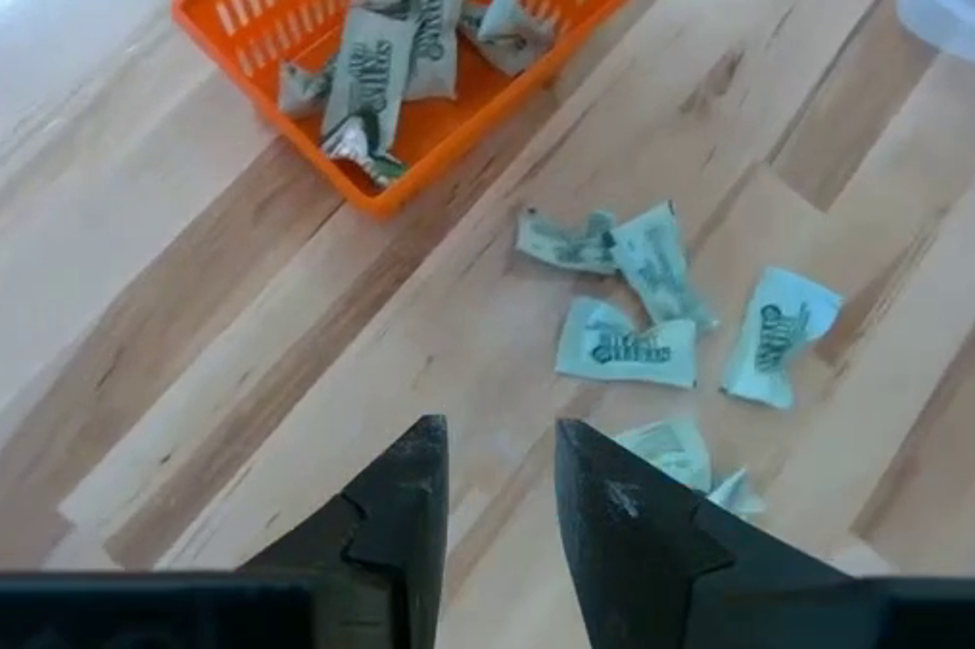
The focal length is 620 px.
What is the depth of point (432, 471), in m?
0.085
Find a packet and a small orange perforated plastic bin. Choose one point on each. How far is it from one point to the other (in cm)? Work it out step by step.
Packet: pixel (795, 306), depth ~ 28.0 cm
Small orange perforated plastic bin: pixel (258, 29), depth ~ 26.4 cm
Offset across the image ~ 26.6 cm
Depth offset = 28.0 - 26.4 = 1.6 cm
Straight-line distance = sqrt(offset across the image**2 + depth offset**2) = sqrt(26.6**2 + 1.6**2) = 26.6 cm
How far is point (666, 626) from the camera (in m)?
0.065
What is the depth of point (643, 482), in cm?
8.1
